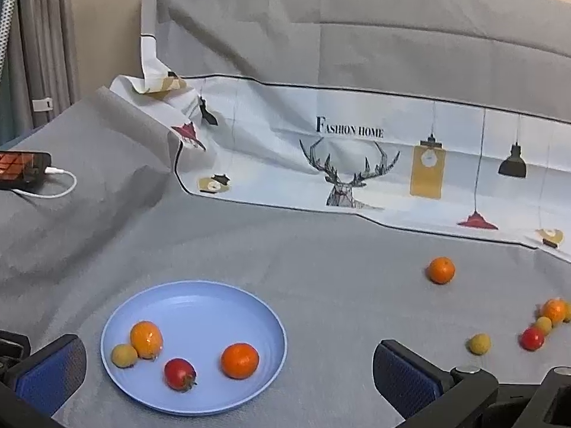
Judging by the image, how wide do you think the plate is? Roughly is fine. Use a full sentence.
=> The plate has a width of 19 cm.
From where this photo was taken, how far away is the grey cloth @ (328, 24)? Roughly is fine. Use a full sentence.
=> The grey cloth @ (328, 24) lies at roughly 72 cm from the camera.
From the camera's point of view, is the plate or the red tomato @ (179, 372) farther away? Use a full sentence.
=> Comparing how far the red tomato @ (179, 372) and the plate are from the camera, the farther is the plate.
